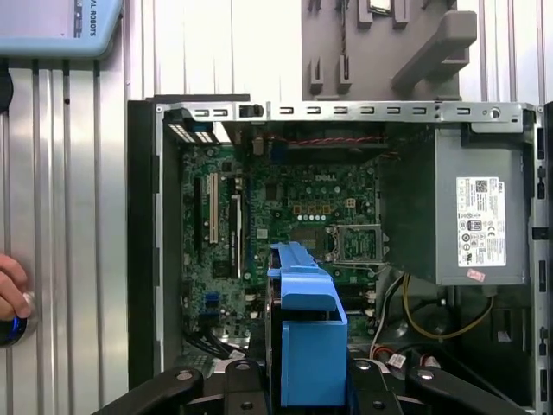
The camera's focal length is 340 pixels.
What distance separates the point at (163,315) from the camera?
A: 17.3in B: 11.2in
B
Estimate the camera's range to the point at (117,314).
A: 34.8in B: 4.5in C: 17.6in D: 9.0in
C
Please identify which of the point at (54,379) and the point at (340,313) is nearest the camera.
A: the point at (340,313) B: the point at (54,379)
A
